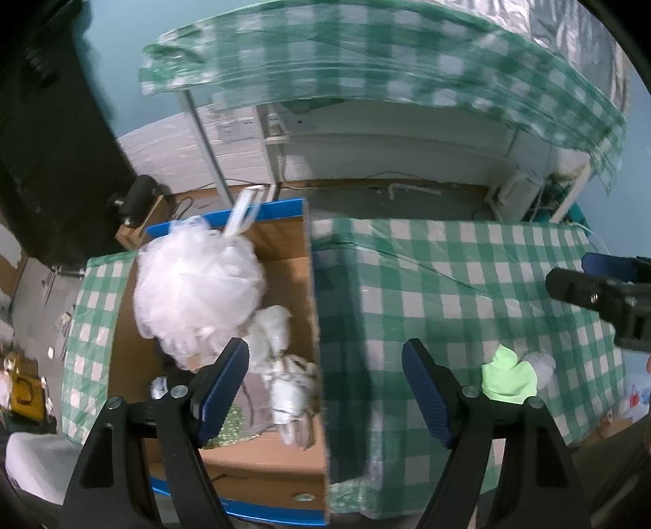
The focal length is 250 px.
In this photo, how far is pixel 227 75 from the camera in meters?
0.249

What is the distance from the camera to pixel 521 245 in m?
0.340

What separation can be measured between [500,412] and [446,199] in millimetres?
994

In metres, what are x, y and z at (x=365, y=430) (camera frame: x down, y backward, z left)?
(0.167, -0.226, -0.044)

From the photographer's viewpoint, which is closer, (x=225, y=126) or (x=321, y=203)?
(x=225, y=126)

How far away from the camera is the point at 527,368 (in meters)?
0.223

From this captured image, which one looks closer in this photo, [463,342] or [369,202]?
[463,342]

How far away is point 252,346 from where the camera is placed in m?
0.193

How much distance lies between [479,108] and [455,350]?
34.8 cm

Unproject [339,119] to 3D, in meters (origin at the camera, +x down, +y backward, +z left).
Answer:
(-0.492, -0.685, -0.050)

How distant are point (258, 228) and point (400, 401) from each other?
260mm

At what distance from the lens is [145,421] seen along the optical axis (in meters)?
0.055

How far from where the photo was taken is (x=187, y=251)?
0.203 metres

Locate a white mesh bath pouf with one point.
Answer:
[197, 285]

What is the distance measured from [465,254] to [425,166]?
63.5cm

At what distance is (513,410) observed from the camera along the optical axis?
5.8cm

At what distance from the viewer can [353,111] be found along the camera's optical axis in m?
0.656

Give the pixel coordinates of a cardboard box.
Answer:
(288,285)
